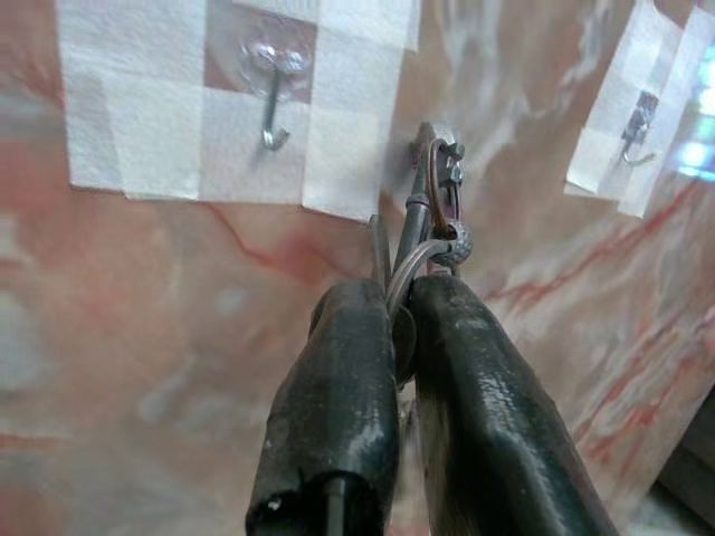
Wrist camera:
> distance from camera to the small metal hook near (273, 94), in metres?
0.141 metres.
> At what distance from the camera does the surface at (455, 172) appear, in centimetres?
13.8 centimetres.
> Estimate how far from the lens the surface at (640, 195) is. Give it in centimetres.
27.1 centimetres.
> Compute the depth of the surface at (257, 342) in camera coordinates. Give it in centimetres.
17.4 centimetres.
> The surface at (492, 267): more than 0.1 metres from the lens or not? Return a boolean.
True
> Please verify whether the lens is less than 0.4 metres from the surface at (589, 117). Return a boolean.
True
